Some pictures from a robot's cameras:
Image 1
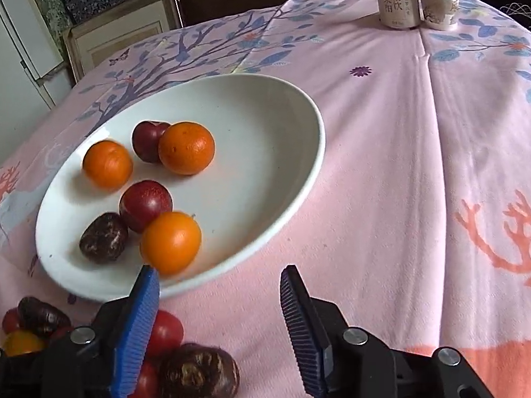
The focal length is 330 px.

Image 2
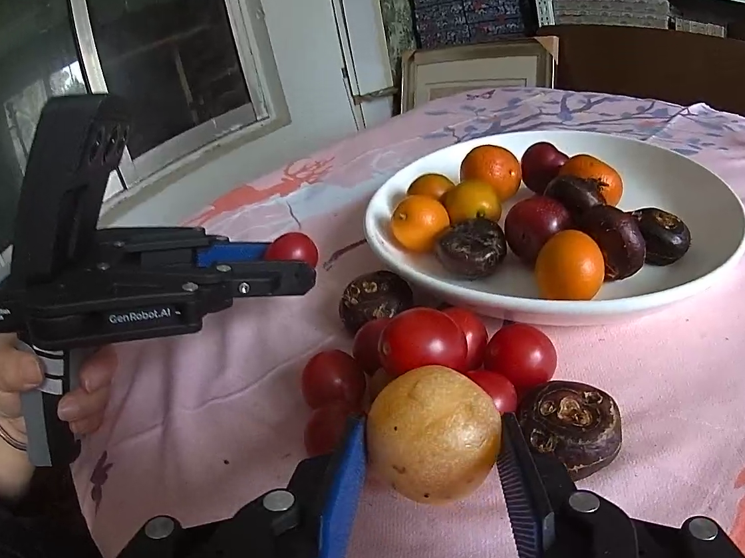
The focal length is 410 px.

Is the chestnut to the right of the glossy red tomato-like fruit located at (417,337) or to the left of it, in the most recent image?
right
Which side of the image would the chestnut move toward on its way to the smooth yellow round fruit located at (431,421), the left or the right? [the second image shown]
left
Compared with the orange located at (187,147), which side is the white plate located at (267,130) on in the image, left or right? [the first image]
right
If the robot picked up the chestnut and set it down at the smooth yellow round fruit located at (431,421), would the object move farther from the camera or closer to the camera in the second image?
closer
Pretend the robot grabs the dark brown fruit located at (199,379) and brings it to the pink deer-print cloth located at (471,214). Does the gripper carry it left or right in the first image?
right
